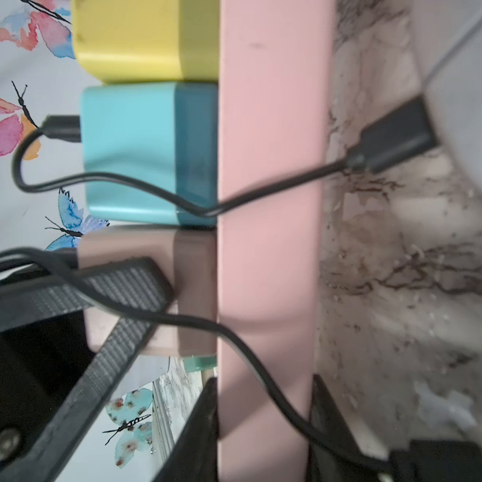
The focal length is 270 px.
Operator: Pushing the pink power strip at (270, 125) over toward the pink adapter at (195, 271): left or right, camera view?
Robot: left
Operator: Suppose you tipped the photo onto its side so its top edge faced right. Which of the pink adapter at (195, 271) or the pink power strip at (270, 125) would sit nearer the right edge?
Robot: the pink power strip
